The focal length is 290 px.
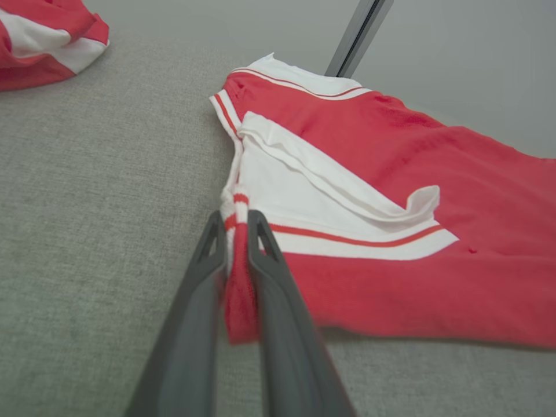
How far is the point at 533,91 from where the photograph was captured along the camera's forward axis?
2.435 feet

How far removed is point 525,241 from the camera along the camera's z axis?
21.6 cm

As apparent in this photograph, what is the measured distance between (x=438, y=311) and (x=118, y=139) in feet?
0.672

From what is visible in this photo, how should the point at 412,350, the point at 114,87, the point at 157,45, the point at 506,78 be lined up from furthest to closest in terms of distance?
the point at 506,78
the point at 157,45
the point at 114,87
the point at 412,350

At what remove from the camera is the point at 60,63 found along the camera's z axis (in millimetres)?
176

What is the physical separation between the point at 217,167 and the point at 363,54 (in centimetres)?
62.6

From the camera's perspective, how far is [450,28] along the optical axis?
2.060 feet

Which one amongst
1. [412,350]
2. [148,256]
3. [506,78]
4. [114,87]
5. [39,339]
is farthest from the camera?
[506,78]

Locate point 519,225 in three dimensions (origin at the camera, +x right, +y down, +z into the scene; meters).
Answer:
(0.183, 0.012, 0.232)

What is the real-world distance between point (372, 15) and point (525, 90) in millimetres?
447

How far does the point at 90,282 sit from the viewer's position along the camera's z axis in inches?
4.42

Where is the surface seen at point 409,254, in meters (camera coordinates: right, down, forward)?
(0.072, 0.026, 0.167)

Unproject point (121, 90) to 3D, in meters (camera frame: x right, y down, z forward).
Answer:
(-0.120, -0.091, 0.203)

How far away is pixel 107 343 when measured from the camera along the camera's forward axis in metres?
0.103

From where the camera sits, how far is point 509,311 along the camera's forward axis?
0.171 meters

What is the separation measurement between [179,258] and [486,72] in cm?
85.6

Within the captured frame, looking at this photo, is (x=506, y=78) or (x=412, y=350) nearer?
(x=412, y=350)

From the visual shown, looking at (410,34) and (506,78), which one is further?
(506,78)

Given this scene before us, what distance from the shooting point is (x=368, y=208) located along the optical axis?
0.174 m

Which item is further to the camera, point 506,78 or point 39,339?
point 506,78

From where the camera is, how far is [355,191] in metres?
0.176

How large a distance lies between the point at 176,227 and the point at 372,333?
0.359ft

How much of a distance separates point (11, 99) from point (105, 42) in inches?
3.93
